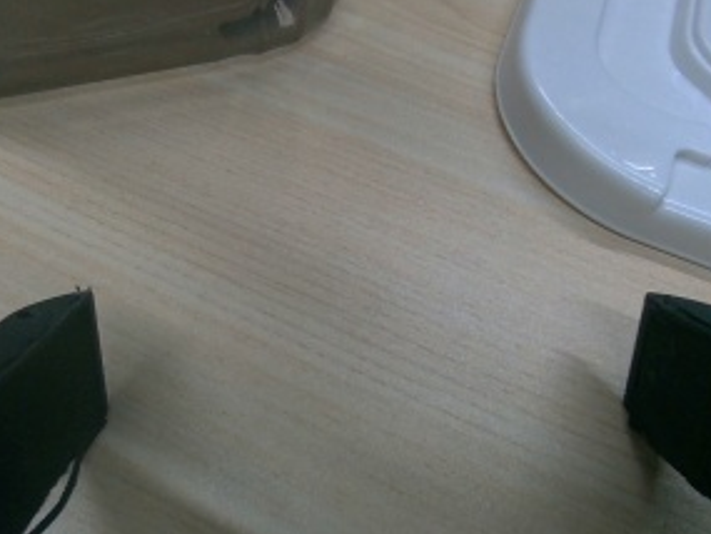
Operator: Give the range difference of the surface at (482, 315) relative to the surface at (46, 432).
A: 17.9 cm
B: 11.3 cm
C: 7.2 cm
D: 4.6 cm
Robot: D: 4.6 cm
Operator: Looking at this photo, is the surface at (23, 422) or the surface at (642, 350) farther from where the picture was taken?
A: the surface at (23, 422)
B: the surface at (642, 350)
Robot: B: the surface at (642, 350)
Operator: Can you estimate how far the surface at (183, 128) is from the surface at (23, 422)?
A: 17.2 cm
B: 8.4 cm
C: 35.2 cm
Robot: B: 8.4 cm
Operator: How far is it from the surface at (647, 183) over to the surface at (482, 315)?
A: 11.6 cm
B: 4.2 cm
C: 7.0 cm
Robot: B: 4.2 cm
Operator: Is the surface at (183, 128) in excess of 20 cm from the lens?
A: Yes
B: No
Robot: B: No
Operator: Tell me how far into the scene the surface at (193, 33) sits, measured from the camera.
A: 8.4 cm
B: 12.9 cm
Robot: B: 12.9 cm
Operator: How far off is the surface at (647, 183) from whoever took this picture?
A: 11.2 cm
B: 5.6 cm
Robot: A: 11.2 cm
